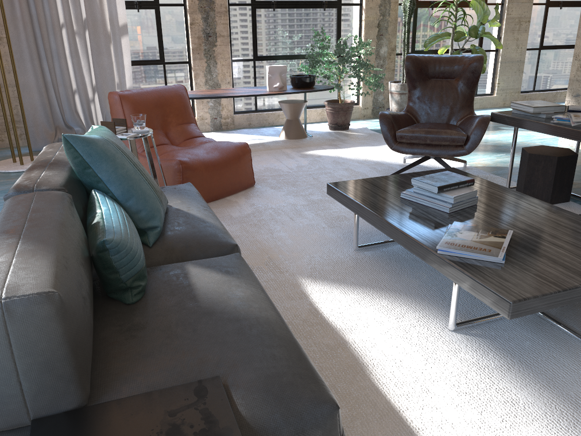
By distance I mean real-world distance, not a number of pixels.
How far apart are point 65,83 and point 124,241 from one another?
14.5 ft

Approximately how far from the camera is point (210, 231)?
7.09 ft

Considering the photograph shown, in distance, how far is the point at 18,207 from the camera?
1.55m

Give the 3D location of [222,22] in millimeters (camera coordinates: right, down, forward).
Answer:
(-788, -2261, 5895)

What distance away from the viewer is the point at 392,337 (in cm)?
205

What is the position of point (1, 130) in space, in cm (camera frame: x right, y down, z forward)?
(-312, -94, 548)

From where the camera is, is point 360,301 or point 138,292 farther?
point 360,301

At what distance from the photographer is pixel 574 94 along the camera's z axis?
505cm

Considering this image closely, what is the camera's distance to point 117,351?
54.4 inches

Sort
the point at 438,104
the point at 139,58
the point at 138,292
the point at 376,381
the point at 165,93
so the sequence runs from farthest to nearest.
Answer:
the point at 139,58, the point at 438,104, the point at 165,93, the point at 376,381, the point at 138,292

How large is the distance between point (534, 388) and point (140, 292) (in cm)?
137

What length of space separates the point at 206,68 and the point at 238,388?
5.31 meters

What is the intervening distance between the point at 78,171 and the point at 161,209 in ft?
1.17

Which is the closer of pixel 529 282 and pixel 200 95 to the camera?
pixel 529 282

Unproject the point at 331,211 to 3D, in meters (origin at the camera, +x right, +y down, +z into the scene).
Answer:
(0.28, -0.05, 3.45)

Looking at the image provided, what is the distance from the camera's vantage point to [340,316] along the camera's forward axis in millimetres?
2199

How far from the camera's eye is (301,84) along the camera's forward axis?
18.4 ft

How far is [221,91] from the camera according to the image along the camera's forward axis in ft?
18.3

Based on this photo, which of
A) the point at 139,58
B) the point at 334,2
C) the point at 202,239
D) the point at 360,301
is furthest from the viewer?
the point at 334,2

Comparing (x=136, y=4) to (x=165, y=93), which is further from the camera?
(x=136, y=4)

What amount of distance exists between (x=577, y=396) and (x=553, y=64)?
750 centimetres

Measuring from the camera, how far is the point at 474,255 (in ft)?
6.58

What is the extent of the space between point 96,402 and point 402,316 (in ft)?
4.47
